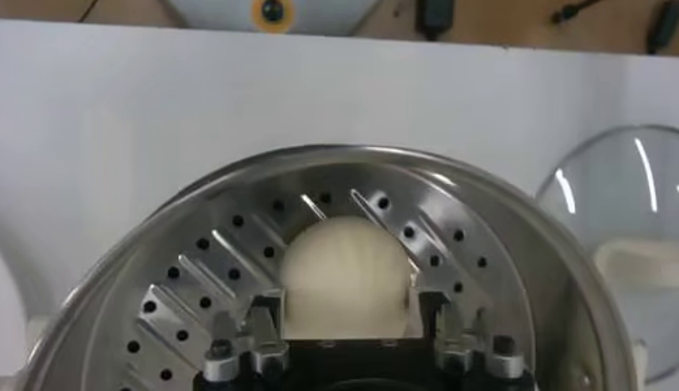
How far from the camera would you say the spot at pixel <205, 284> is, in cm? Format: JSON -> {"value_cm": 24.2}
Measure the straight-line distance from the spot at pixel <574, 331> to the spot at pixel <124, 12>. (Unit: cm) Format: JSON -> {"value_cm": 113.2}
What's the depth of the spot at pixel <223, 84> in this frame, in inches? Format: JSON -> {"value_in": 14.8}
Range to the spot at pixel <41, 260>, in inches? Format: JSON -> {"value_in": 13.9}
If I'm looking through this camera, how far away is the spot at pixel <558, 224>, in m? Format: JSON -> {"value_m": 0.201}
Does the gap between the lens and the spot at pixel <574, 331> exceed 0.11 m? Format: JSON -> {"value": true}
